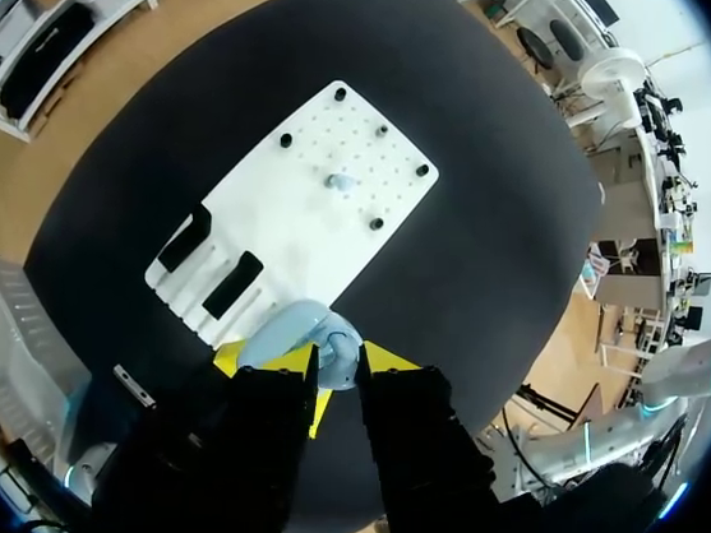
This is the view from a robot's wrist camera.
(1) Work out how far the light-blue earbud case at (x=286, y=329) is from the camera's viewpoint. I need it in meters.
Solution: 0.102
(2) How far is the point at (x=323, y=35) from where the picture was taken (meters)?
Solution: 0.246
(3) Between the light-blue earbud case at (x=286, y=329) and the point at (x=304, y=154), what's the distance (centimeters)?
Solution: 19.8
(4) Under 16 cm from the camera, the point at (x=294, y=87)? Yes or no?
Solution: no
